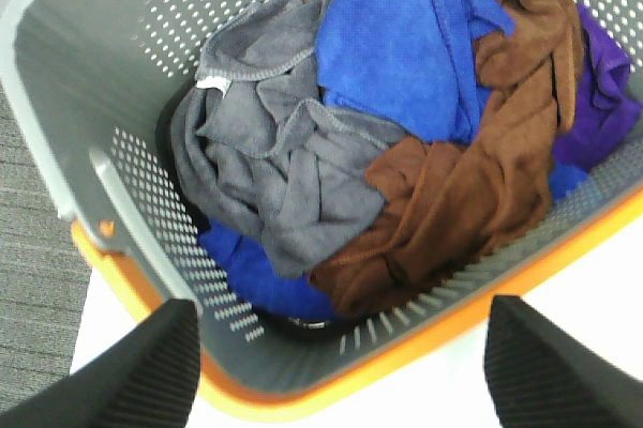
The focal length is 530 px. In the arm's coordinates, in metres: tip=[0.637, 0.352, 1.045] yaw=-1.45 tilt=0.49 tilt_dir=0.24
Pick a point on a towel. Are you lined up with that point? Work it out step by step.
Towel: pixel (401, 26)
Spot straight below the gripper: (355, 285)
Error right in the image ≈ 0.032 m
Error up in the image ≈ 0.189 m
Image right, in the arm's axes = (cos(yaw), sin(yaw)) = (cos(-1.45), sin(-1.45)) = (0.121, -0.993)
Image up, in the arm's axes = (-sin(yaw), cos(yaw)) = (0.993, 0.121)
Move = error right * image right + error up * image up = 0.032 * (0.121, -0.993) + 0.189 * (0.993, 0.121) = (0.192, -0.009) m
New position = tip + move = (0.637, 0.352) + (0.192, -0.009) = (0.829, 0.343) m
Length of the move = sqrt(0.192^2 + (-0.009)^2) = 0.192 m
Lined up (within 0.02 m)? 0.192 >= 0.02, so no
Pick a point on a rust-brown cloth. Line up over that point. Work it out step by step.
Rust-brown cloth: pixel (461, 200)
Spot straight below the gripper: (355, 285)
Error right in the image ≈ 0.073 m
Error up in the image ≈ 0.060 m
Image right, in the arm's axes = (cos(yaw), sin(yaw)) = (cos(-1.45), sin(-1.45)) = (0.121, -0.993)
Image up, in the arm's axes = (-sin(yaw), cos(yaw)) = (0.993, 0.121)
Move = error right * image right + error up * image up = 0.073 * (0.121, -0.993) + 0.060 * (0.993, 0.121) = (0.068, -0.065) m
New position = tip + move = (0.637, 0.352) + (0.068, -0.065) = (0.705, 0.287) m
Length of the move = sqrt(0.068^2 + (-0.065)^2) = 0.094 m
Already lined up (within 0.02 m)? 0.094 >= 0.02, so no
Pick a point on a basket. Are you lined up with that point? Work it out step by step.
Basket: pixel (103, 37)
Spot straight below the gripper: (355, 285)
Error right in the image ≈ -0.152 m
Error up in the image ≈ 0.149 m
Image right, in the arm's axes = (cos(yaw), sin(yaw)) = (cos(-1.45), sin(-1.45)) = (0.121, -0.993)
Image up, in the arm's axes = (-sin(yaw), cos(yaw)) = (0.993, 0.121)
Move = error right * image right + error up * image up = -0.152 * (0.121, -0.993) + 0.149 * (0.993, 0.121) = (0.130, 0.169) m
New position = tip + move = (0.637, 0.352) + (0.130, 0.169) = (0.767, 0.521) m
Length of the move = sqrt(0.130^2 + 0.169^2) = 0.213 m
Lined up (within 0.02 m)? 0.213 >= 0.02, so no
